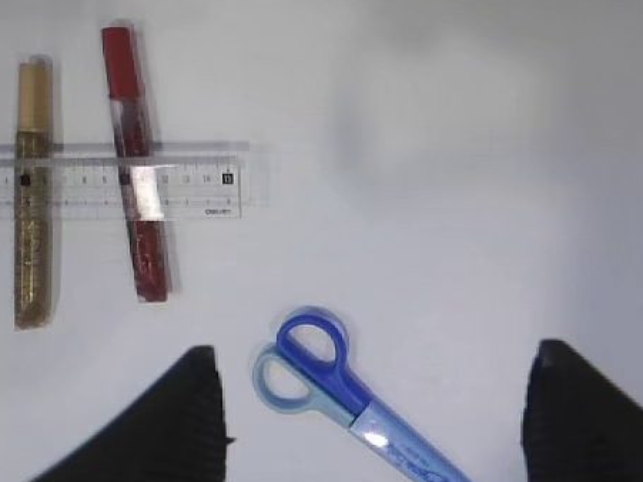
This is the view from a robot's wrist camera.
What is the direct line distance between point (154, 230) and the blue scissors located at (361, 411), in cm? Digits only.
13.1
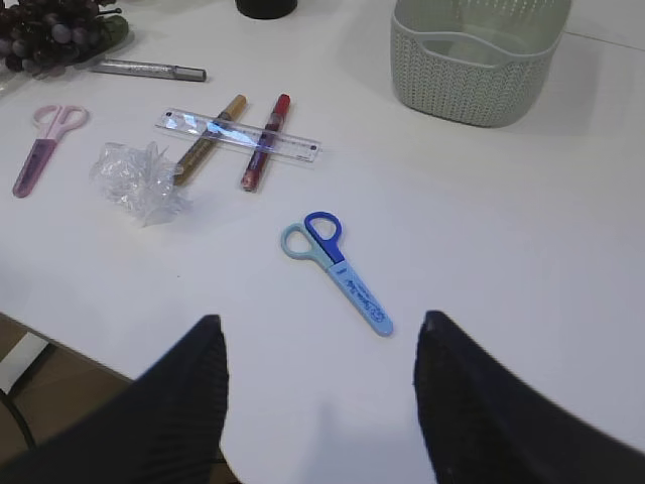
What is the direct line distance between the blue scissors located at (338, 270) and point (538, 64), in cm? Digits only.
24.9
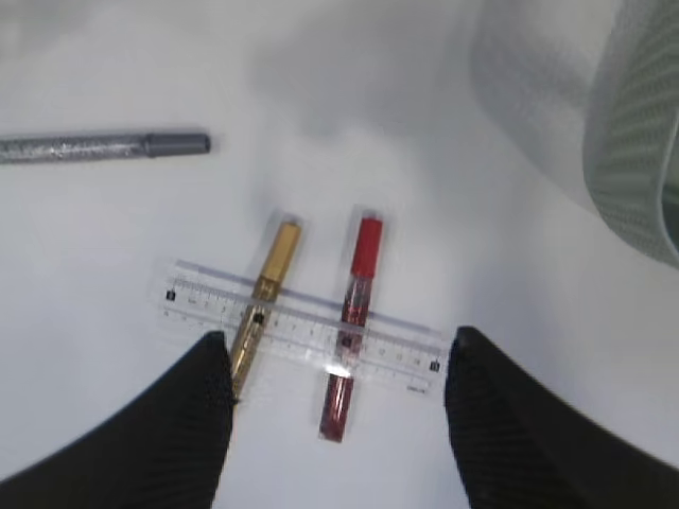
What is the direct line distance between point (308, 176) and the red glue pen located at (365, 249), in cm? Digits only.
5.3
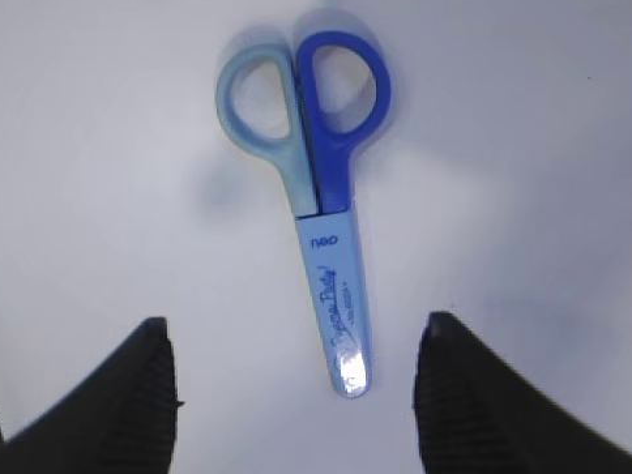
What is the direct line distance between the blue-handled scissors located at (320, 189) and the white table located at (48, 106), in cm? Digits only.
9.1
